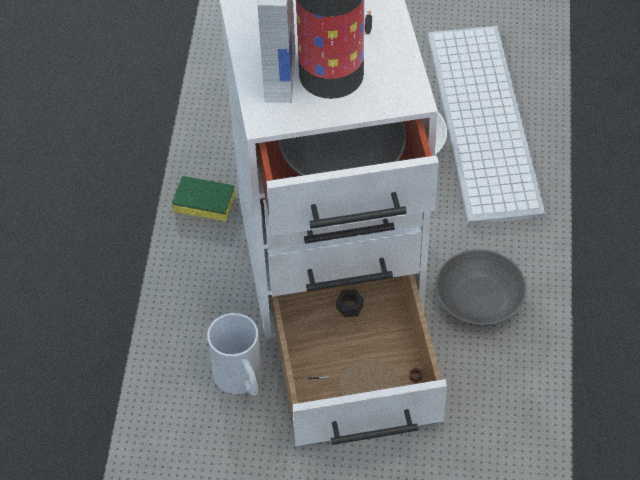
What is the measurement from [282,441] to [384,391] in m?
0.193

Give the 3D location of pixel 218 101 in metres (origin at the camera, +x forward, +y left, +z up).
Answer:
(2.639, 0.180, 0.246)

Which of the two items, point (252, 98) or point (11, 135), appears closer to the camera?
point (252, 98)

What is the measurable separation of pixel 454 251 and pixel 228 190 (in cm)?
39.1

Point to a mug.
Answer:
(235, 340)

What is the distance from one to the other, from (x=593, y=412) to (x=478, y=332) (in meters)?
0.914

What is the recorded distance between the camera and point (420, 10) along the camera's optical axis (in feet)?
9.061

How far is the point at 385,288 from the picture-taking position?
238.1 centimetres

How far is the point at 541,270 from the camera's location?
2412 millimetres

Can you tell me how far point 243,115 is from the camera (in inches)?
77.71

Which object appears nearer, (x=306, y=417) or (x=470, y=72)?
(x=306, y=417)

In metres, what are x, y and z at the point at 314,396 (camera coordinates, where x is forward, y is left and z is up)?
(2.267, 0.008, -0.239)

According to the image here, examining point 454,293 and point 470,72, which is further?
point 470,72

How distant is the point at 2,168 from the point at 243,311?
140.5 cm

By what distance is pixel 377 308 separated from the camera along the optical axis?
2.359 metres

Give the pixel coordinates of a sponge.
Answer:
(203, 198)

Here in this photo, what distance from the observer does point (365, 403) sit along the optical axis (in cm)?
215.2

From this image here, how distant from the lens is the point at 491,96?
8.567 feet

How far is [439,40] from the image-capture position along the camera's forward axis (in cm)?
269.6
